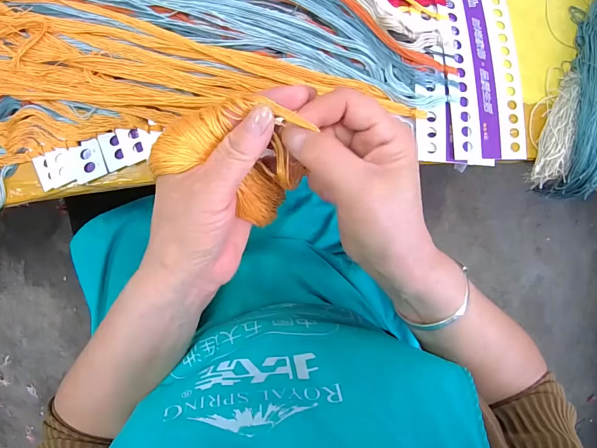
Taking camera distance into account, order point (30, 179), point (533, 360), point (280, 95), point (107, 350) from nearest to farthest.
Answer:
point (280, 95), point (107, 350), point (533, 360), point (30, 179)

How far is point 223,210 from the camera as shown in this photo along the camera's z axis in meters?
0.22

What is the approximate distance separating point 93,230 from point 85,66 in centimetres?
26.0

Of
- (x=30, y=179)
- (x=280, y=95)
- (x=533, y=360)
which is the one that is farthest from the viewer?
(x=30, y=179)

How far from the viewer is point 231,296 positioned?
378 mm

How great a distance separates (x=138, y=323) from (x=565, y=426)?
1.103 ft

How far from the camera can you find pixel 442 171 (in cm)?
100.0

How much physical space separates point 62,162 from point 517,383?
45.8cm

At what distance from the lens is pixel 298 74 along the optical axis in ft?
0.98

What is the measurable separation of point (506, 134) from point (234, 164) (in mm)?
261

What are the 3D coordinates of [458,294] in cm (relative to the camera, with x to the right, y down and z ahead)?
(11.2, 4.8, 25.3)

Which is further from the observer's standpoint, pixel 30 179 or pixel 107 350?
pixel 30 179

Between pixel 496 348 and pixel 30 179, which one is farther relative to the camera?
pixel 30 179

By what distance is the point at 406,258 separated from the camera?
0.23m

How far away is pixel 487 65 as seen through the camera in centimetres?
31.2

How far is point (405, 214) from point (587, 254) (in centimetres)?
120.4

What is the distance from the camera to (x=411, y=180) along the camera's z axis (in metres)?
0.23

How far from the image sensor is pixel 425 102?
0.30 meters

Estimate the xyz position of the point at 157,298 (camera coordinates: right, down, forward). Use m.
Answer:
(-0.086, 0.046, 0.227)

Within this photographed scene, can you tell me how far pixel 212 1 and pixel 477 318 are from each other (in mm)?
322

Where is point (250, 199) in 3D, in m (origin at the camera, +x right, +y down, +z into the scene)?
(-0.031, -0.016, 0.253)

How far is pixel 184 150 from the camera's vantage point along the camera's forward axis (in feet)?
0.71
